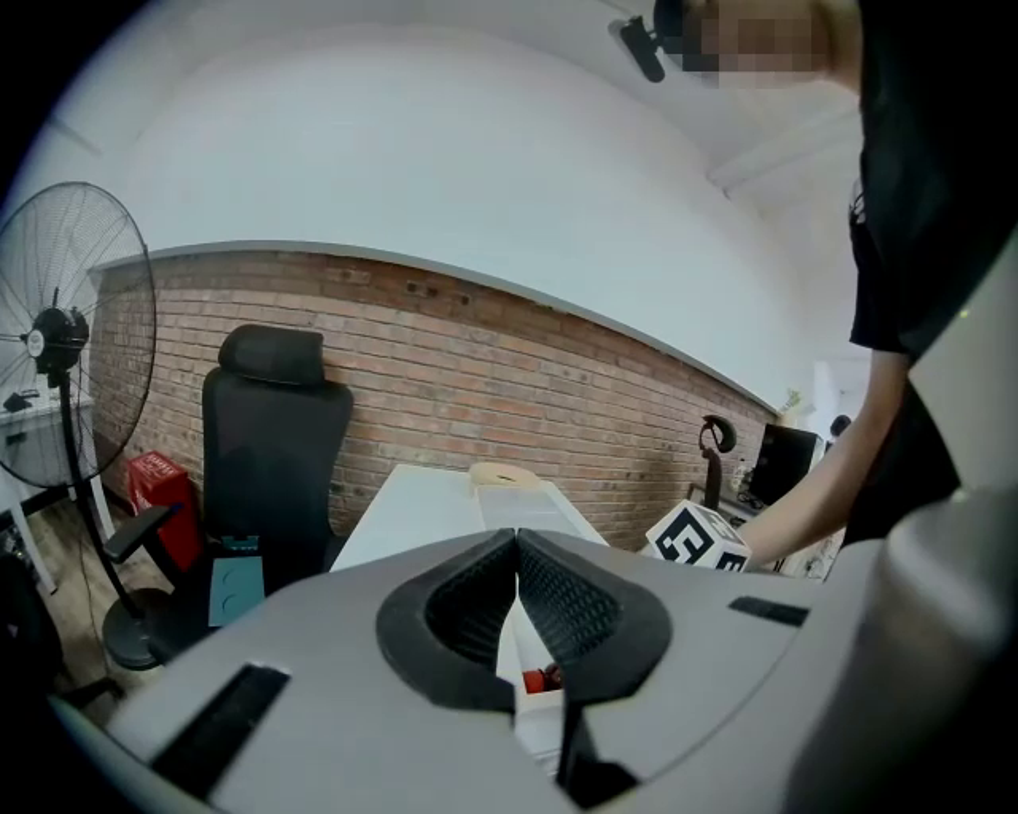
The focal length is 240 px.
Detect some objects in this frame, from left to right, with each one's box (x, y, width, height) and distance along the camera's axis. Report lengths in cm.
1. beige tape roll: [469, 463, 72, 27], 69.0 cm
2. black headphones: [698, 415, 40, 38], 88.4 cm

